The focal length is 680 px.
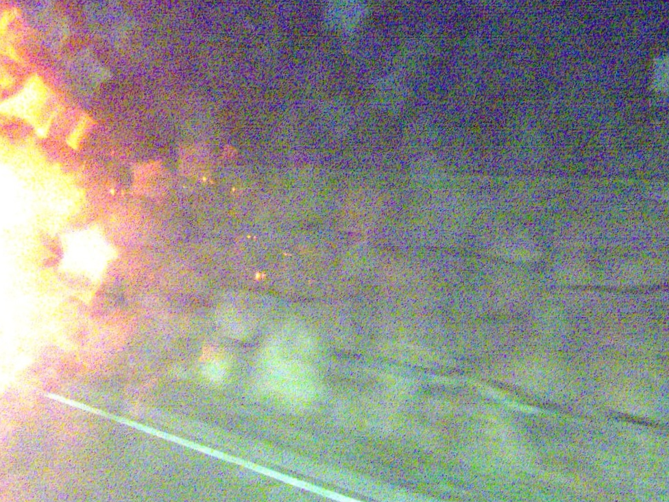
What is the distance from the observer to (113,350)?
899 cm

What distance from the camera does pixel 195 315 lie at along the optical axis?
27.0 feet

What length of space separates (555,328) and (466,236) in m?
1.24

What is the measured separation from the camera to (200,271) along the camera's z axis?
828 cm

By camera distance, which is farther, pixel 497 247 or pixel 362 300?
pixel 362 300

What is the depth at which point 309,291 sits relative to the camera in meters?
7.17

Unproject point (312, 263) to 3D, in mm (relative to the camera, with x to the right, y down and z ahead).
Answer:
(-207, 129, 7208)

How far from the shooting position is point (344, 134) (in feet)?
41.9

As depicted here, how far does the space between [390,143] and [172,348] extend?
5461mm

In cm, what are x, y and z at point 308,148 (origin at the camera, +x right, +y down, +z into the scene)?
(-44, -180, 1288)

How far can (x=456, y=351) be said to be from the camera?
19.6ft

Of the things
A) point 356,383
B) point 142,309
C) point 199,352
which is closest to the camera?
point 356,383

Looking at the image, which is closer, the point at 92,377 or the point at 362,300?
the point at 362,300

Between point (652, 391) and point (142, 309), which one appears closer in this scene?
point (652, 391)

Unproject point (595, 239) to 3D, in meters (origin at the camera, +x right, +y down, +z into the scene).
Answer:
(2.16, -0.10, 5.35)

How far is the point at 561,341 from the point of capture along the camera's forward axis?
5342 mm

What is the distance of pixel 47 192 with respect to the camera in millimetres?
10883

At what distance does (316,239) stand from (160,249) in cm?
254

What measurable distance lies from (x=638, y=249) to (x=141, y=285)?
6.20 meters

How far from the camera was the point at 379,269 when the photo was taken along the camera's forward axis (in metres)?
6.81

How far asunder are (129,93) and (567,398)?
509 inches

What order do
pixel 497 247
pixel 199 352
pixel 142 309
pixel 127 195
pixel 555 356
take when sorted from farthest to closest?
pixel 127 195
pixel 142 309
pixel 199 352
pixel 497 247
pixel 555 356

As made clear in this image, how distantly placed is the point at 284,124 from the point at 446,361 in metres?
8.21
